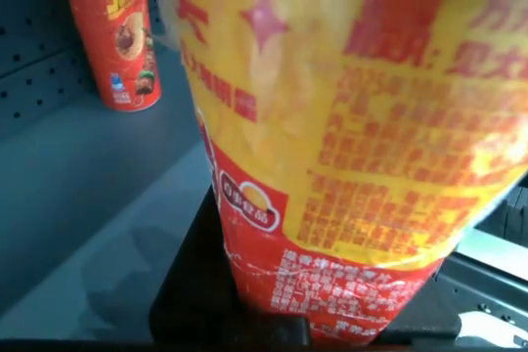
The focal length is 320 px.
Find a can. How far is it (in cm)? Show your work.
Pixel: (112, 21)
Edge pixels: (88, 57), (152, 48)
Span in the image = sqrt((152 - 88)^2 + (57 - 48)^2) = 65 px
Physical span: about 6.1 cm
Distance = focal length * physical span / span in the image = 320 * 6.1 / 65 = 30.0 cm
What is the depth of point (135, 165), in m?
0.31
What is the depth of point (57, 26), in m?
0.30
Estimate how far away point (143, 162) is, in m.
0.31
